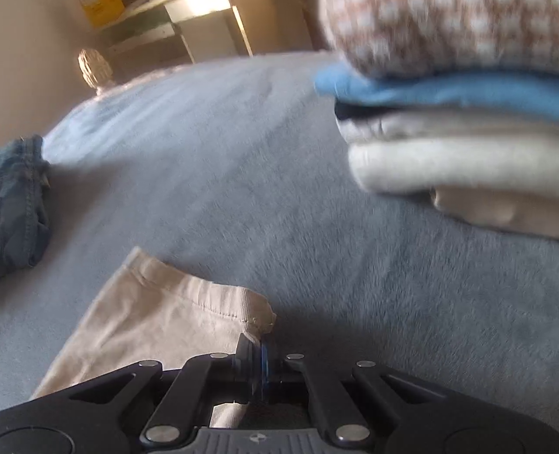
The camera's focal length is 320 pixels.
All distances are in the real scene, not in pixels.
1. How far is point column 199, row 10 from point column 514, row 368?
124.9 cm
2. point column 226, row 174 or point column 514, row 368 nearer to camera
point column 514, row 368
3. What's the depth of point column 19, row 342 in this frame?
20.5 cm
4. Point column 498, row 305 from point column 83, row 206, distance?
39.0 cm
5. Compute the depth of point column 498, row 305 in camera coordinates.
14.1 cm
6. Compute the depth of point column 199, row 10 in camera coordinates.
94.7 cm
